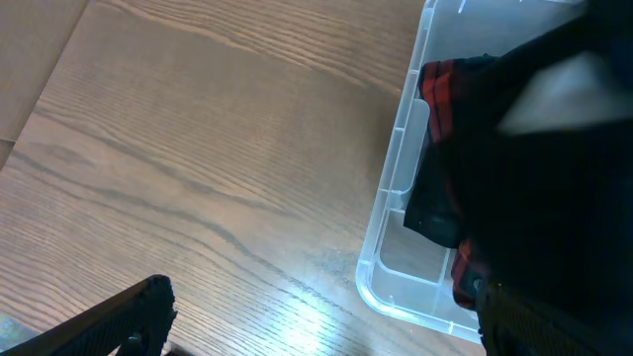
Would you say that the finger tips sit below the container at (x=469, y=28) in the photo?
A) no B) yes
B
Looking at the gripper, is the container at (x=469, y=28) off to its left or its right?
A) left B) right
B
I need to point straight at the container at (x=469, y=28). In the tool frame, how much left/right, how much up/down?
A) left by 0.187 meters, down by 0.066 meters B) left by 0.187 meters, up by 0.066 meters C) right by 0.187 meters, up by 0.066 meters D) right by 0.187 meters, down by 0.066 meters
C
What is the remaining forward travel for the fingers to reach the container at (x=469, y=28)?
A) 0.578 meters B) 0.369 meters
B
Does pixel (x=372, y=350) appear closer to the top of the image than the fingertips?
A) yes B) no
B
